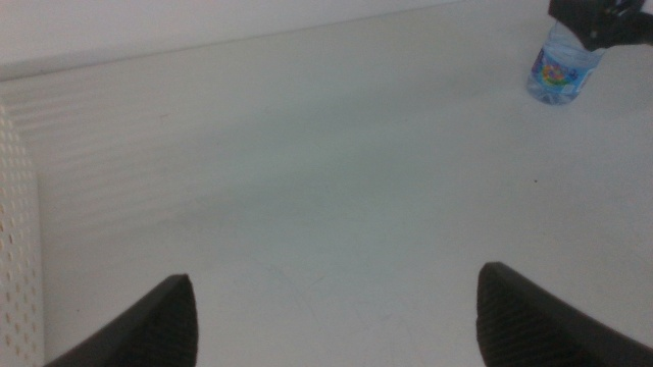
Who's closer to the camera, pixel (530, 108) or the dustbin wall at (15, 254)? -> dustbin wall at (15, 254)
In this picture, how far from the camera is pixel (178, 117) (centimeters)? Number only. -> 52.8
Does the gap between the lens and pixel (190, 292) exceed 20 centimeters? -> No.
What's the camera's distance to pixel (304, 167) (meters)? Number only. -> 0.491
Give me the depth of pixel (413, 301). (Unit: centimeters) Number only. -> 39.8
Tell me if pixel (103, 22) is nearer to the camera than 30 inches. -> Yes.
